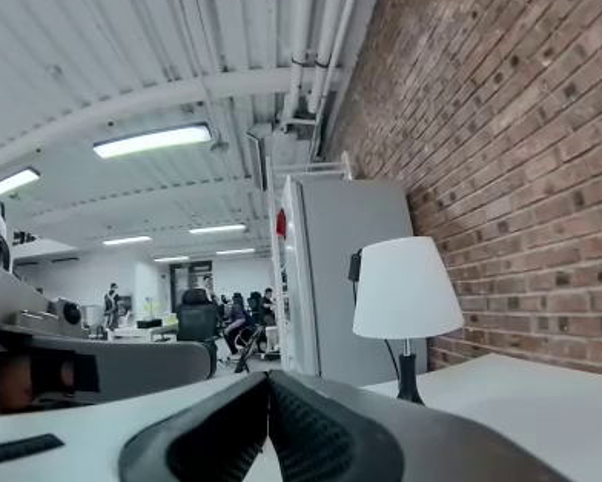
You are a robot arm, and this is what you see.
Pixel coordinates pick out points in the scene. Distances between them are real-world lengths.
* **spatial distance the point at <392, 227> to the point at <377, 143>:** 0.69 meters
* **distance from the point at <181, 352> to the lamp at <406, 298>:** 0.37 meters
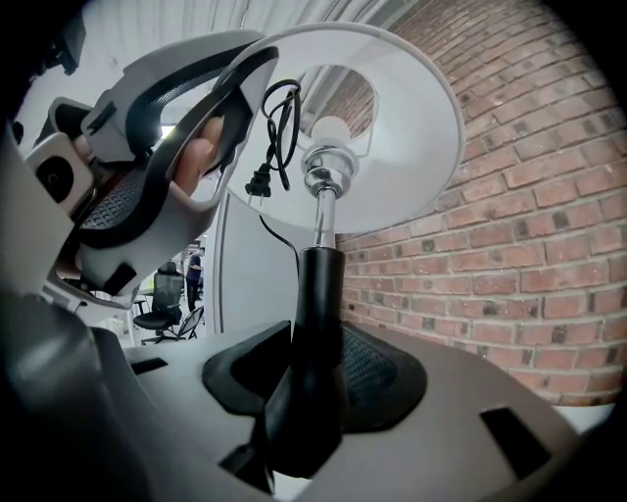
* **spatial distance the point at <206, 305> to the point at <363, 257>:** 0.65 meters
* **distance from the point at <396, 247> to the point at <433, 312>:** 0.25 meters
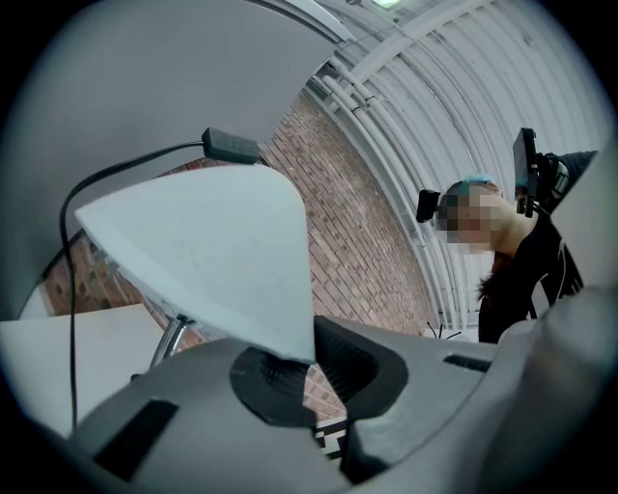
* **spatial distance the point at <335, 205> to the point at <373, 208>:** 0.46 meters
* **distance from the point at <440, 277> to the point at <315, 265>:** 1.86 meters
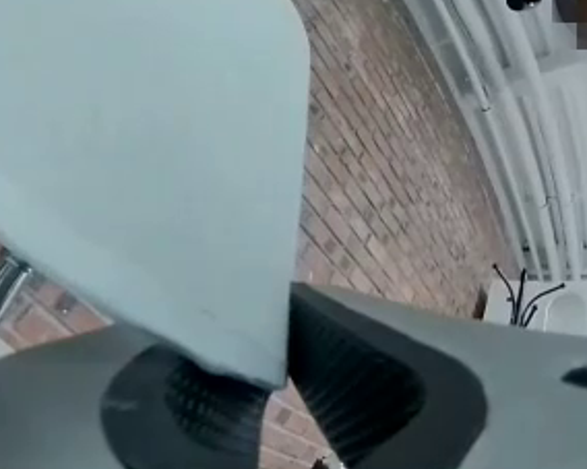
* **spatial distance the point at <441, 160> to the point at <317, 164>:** 0.81 meters
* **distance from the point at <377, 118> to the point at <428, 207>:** 0.46 meters
